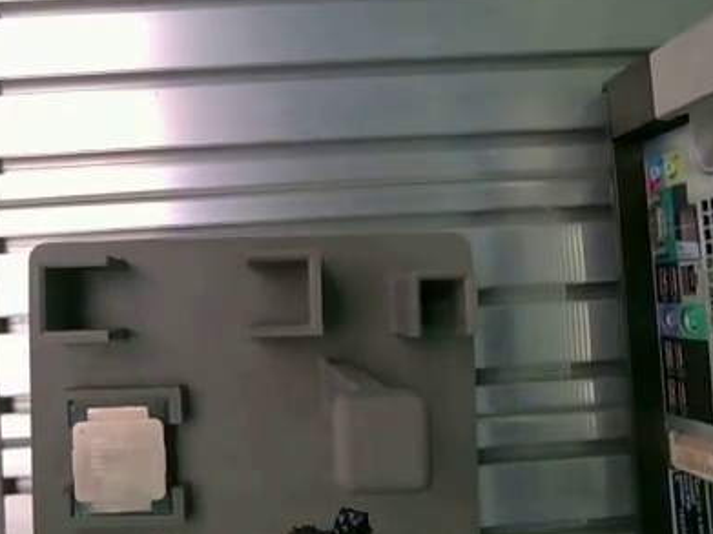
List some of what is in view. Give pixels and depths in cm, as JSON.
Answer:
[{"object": "cpu", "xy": [113, 454], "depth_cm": 32.6}]

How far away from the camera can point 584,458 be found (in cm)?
37.7

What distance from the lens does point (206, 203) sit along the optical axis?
359mm

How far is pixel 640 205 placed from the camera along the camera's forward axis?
366 millimetres

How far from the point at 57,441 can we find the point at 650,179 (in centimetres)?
31.4

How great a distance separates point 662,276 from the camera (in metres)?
0.360

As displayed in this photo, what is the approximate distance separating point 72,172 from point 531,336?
247 mm

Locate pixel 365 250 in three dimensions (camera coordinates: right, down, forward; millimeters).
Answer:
(4, -8, 362)

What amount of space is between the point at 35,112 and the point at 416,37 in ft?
0.646

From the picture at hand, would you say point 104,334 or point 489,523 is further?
point 489,523

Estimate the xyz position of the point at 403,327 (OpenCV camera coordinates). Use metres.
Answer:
(0.021, 0.027, 0.334)

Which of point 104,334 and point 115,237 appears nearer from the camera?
point 104,334

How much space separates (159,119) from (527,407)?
0.236 m

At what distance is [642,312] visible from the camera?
0.366 meters

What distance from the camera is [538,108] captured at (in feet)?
1.252

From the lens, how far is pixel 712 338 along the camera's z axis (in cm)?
32.6

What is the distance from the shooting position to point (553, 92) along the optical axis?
38.3cm

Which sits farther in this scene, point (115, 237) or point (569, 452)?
point (569, 452)
